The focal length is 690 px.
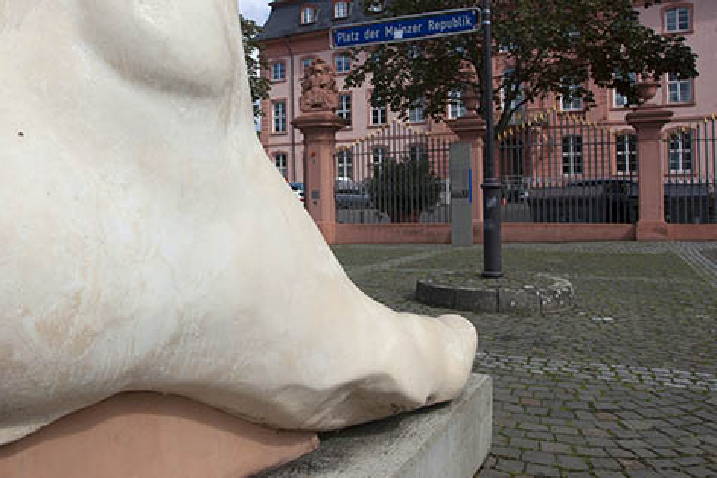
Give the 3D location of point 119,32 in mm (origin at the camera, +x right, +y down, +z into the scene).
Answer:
(-393, -339, 1098)

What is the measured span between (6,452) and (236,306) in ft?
1.52

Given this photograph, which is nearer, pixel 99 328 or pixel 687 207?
pixel 99 328

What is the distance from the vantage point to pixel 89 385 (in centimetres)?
107

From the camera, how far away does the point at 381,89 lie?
52.9ft

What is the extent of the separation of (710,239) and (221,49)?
45.3ft

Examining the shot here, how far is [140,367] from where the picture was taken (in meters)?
1.17

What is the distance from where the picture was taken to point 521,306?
618 centimetres

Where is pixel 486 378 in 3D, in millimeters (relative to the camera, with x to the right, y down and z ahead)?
(465, 513, 2654)

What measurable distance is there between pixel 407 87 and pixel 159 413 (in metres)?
15.2

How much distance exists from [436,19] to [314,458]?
233 inches

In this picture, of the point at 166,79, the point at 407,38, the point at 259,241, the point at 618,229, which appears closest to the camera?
the point at 166,79

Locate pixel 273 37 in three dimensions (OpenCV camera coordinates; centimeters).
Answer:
(-533, -1252, 4229)

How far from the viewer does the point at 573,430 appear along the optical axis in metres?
3.25

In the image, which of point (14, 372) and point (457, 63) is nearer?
point (14, 372)

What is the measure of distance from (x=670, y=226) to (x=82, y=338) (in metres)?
14.1

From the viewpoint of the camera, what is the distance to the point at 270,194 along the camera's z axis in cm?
150

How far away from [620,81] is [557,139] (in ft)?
6.44

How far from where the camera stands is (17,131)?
98 centimetres

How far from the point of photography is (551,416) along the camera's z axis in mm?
3438

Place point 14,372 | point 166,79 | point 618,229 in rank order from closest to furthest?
point 14,372
point 166,79
point 618,229

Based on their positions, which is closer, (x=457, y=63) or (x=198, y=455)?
(x=198, y=455)

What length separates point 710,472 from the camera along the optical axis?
9.24 feet
